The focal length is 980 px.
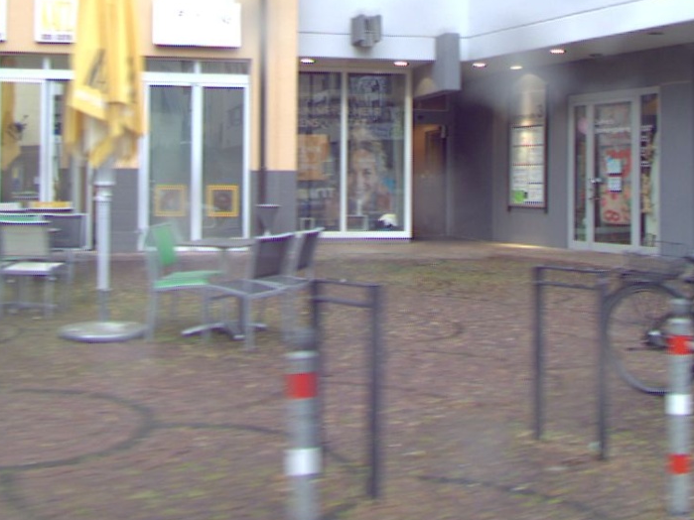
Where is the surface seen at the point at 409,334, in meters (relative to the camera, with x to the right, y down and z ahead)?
(0.49, 0.57, 8.00)

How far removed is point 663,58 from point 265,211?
20.2 ft

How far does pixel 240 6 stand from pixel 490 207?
6089mm

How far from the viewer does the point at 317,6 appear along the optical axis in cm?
1543

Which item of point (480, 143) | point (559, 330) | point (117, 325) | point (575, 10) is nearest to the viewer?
point (117, 325)

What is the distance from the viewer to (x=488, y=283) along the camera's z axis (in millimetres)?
11120

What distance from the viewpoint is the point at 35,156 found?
14.1 meters

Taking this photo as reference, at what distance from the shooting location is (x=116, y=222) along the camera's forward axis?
47.1ft

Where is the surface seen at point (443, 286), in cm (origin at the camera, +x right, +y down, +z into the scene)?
(103, 26, 1078)

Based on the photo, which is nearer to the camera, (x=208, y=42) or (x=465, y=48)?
(x=208, y=42)

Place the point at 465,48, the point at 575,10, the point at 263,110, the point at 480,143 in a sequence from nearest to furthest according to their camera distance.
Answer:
the point at 575,10, the point at 263,110, the point at 465,48, the point at 480,143

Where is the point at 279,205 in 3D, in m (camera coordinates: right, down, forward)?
(-1.04, -0.80, 14.99)

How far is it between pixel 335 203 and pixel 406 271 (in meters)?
5.14

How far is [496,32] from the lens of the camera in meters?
15.3

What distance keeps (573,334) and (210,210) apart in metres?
7.88

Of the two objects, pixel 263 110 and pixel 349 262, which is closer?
pixel 349 262

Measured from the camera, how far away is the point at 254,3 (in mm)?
14618

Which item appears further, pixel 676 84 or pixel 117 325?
pixel 676 84

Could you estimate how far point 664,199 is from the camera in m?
14.5

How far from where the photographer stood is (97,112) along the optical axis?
740cm

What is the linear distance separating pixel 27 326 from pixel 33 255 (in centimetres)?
152

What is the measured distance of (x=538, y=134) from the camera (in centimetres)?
1683

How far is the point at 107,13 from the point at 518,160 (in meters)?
11.0
